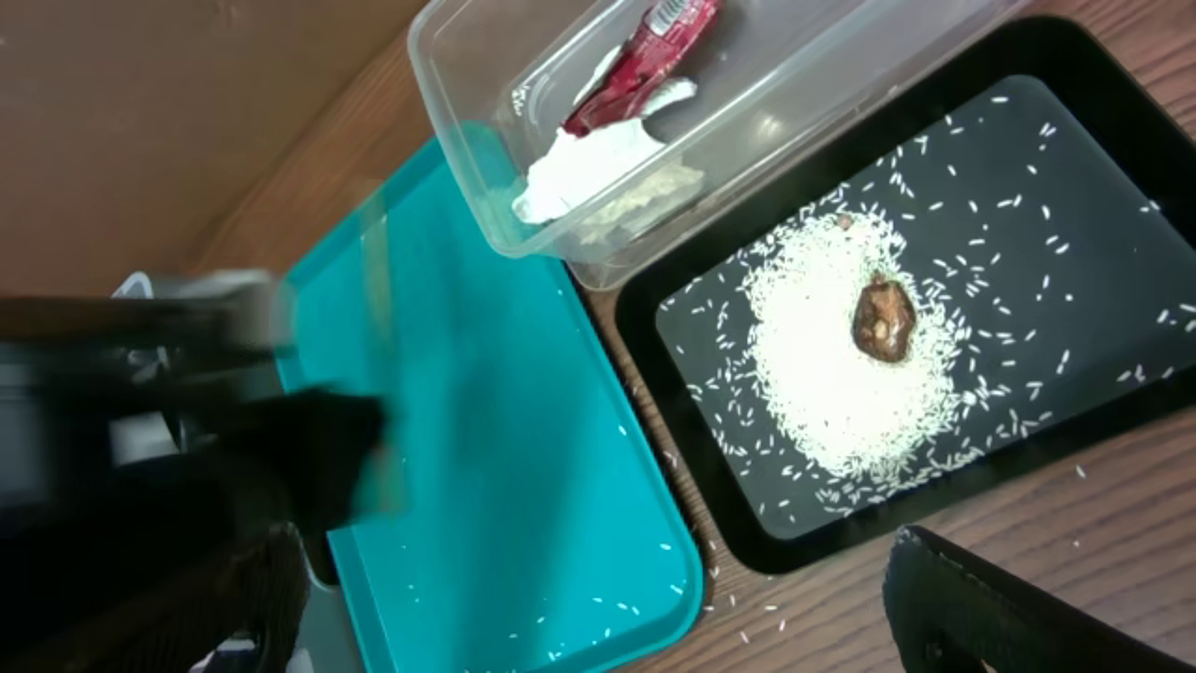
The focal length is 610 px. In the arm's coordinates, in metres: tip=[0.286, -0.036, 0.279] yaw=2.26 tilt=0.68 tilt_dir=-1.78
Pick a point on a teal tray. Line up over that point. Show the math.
Teal tray: pixel (529, 572)
Spot straight below the gripper: (819, 436)
Offset right in the picture ~ -0.197 m
Offset up in the picture ~ -0.104 m
Picture right, in the arm's axes = (cos(yaw), sin(yaw)) = (cos(2.26), sin(2.26)) = (-0.636, 0.772)
Picture up, in the arm's axes = (-sin(yaw), cos(yaw)) = (-0.772, -0.636)
Move = offset right * picture right + offset up * picture up = -0.197 * (-0.636, 0.772) + (-0.104) * (-0.772, -0.636) = (0.206, -0.086) m
New position = tip + move = (0.286, -0.036) + (0.206, -0.086) = (0.492, -0.122) m
Distance to move = sqrt(0.206**2 + (-0.086)**2) = 0.223 m
Lined up already (within 0.02 m)? 0.223 >= 0.02, so no
